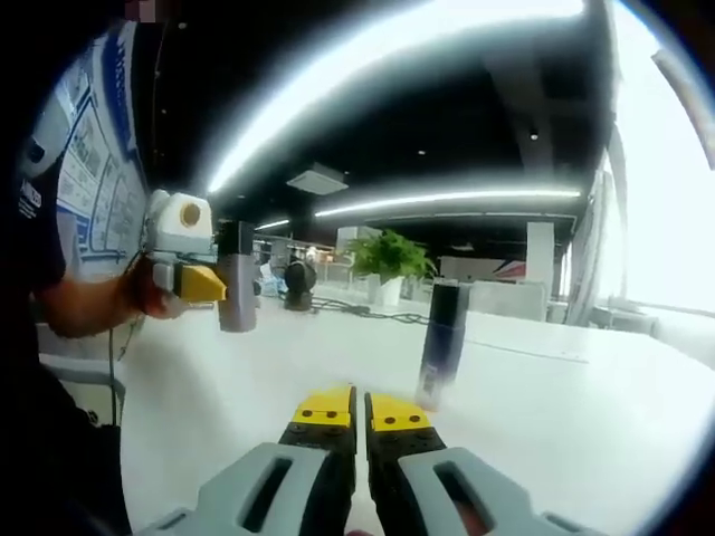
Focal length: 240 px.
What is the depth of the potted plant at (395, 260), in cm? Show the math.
Real size ≈ 24.9 cm
Endpoints: (369, 275), (421, 247)
Apparent size = √((421 − 369)² + (275 − 247)²) = 59 px
Depth = focal length × real size / apparent size = 240 × 24.9 / 59 = 101.3 cm
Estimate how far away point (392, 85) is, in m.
1.787
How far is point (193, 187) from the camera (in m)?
3.820
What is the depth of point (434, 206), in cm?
463.2
